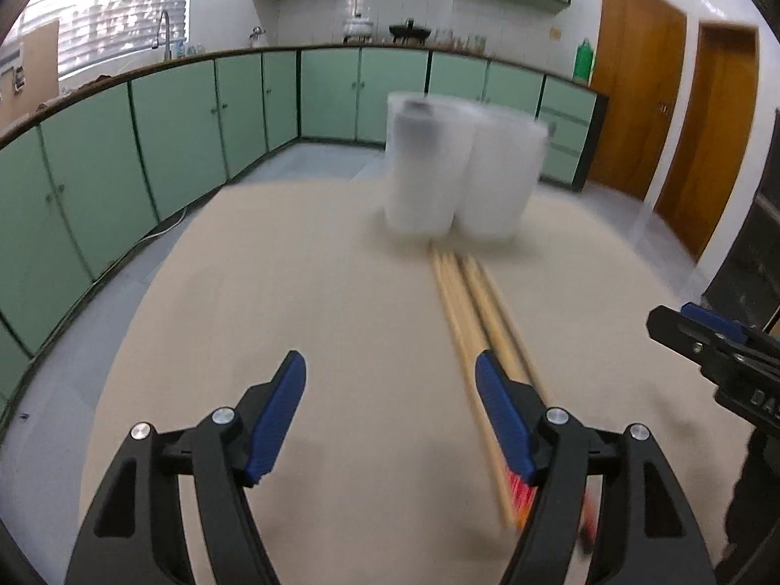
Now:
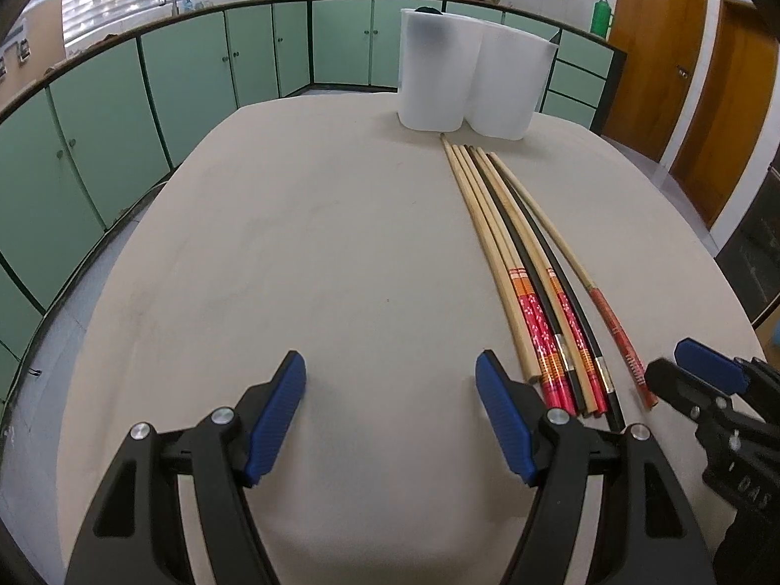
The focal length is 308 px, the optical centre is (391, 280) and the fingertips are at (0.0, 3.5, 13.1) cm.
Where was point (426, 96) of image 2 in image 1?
[415, 199]
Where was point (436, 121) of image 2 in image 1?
[424, 226]
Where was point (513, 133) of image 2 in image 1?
[504, 231]
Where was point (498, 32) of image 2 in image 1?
[490, 128]
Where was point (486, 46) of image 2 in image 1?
[478, 144]
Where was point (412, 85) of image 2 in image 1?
[400, 188]
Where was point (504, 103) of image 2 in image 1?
[496, 203]
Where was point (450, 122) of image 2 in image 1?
[439, 226]
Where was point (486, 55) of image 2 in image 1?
[477, 153]
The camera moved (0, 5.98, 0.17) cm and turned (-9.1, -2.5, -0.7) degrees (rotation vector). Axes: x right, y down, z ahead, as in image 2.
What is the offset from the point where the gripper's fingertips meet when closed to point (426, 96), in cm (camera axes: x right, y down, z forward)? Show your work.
Match in image 1: (415, 199)
Lens distortion: too large to triangulate
Depth ≈ 24.1 cm
Right of the camera ≈ 3.2 cm
Down from the camera ≈ -16.7 cm
From the fingertips = (right, down, depth) - fingertips = (3.2, -16.7, 24.1) - (0.0, 3.5, 13.1) = (3.2, -20.2, 11.0) cm
Between the fingers? no
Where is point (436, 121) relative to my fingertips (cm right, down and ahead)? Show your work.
Match in image 1: (424, 226)
Lens distortion: too large to triangulate
Depth ≈ 26.4 cm
Right of the camera ≈ 4.4 cm
Down from the camera ≈ -15.2 cm
From the fingertips = (right, down, depth) - fingertips = (4.4, -15.2, 26.4) - (0.0, 3.5, 13.1) = (4.4, -18.7, 13.3) cm
Between the fingers? no
